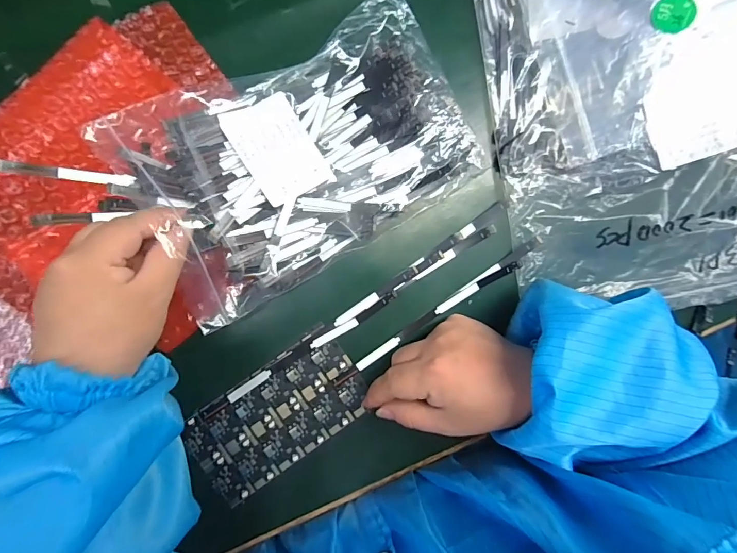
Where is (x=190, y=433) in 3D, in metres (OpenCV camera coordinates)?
(-0.130, 0.114, 0.288)

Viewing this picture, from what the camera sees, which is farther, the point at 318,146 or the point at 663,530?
the point at 318,146

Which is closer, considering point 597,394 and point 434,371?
point 597,394

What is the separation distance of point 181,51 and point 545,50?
0.853 ft

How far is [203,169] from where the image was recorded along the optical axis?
0.249 meters

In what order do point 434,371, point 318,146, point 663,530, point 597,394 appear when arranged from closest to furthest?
point 663,530 < point 597,394 < point 434,371 < point 318,146

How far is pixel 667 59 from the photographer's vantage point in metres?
0.254

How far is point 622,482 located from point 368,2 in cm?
34.0

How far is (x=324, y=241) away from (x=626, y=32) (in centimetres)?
24.8

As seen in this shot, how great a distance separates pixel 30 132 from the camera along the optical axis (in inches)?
9.35

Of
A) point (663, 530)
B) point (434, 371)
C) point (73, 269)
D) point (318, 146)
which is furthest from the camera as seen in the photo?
point (318, 146)

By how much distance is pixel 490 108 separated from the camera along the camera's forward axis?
0.298m

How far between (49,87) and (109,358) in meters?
0.175

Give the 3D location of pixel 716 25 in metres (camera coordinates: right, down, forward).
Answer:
(0.221, -0.160, 0.246)

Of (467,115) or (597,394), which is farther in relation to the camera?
(467,115)

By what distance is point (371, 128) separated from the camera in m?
0.284

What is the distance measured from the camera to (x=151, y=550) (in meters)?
0.194

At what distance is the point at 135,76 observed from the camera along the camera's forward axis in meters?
0.245

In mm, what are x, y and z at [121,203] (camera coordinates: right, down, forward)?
(-154, -45, 243)

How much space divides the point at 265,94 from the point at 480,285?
211 mm

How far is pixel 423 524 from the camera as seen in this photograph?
23.9cm

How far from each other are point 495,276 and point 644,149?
0.423 feet

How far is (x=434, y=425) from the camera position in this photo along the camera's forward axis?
26.1 cm
